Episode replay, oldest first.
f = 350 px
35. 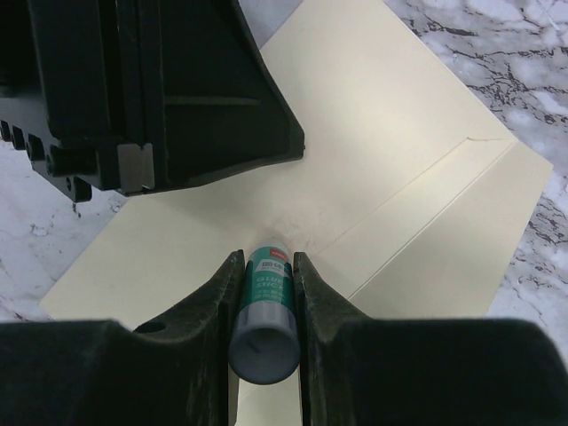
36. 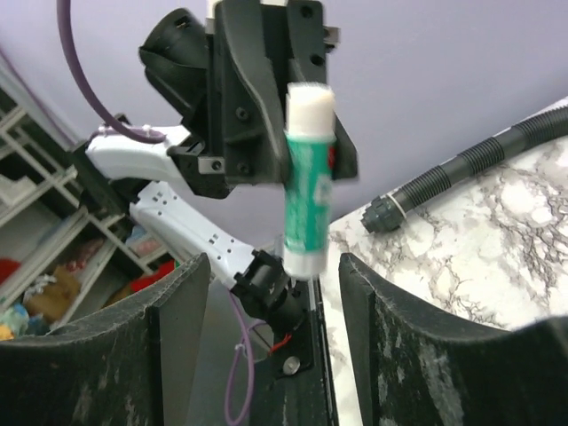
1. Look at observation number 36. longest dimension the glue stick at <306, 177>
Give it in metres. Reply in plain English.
Somewhere around 0.077 m.
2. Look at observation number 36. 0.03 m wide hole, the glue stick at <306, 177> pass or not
Yes.
